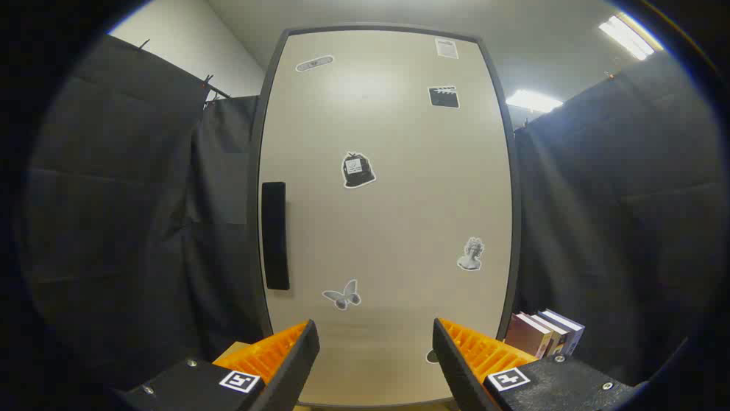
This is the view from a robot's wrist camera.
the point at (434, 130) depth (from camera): 0.29 m
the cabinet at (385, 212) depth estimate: 0.29 m
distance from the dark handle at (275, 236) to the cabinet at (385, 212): 0.14 m
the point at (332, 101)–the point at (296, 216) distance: 0.18 m
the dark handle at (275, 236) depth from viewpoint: 0.28 m
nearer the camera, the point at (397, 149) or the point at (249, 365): The point at (249, 365)
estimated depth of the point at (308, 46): 0.30 m
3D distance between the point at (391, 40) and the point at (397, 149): 0.23 m
